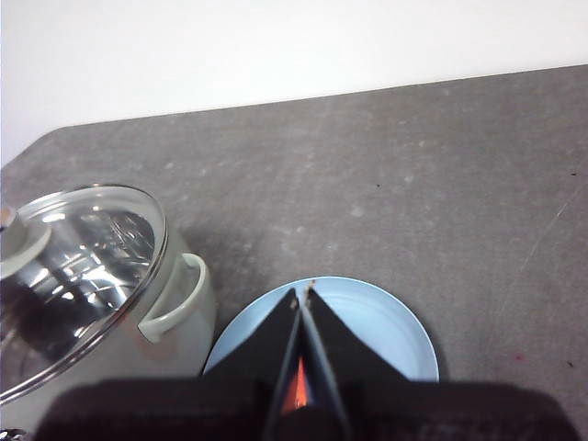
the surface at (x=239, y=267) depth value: 19 in.
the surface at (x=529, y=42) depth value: 26 in.
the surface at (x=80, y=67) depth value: 34 in.
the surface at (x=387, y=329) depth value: 15 in.
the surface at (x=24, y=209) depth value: 16 in.
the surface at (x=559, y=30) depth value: 25 in.
